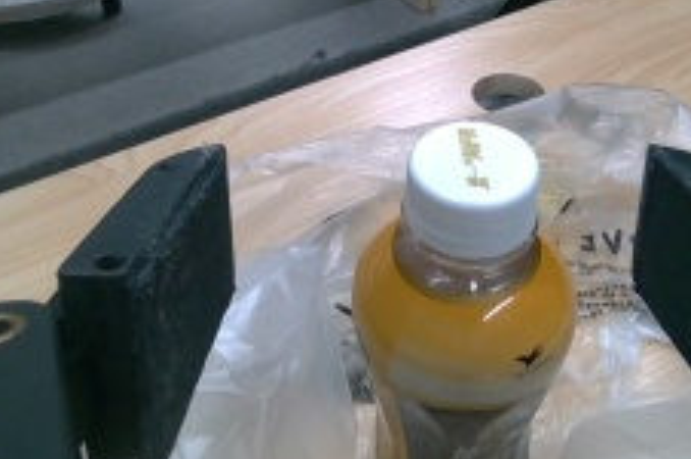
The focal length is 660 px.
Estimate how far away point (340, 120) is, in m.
0.435
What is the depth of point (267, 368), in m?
0.203
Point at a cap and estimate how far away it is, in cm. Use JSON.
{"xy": [469, 185], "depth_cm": 14.3}
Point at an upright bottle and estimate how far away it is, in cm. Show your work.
Location: (463, 350)
Edges: (356, 321), (573, 321)
Size in pixels = 573 - 356 = 217 px
True size ≈ 5.4 cm
Depth = focal length × true size / size in pixels = 660 × 5.4 / 217 = 16.4 cm
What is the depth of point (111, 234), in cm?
7.5
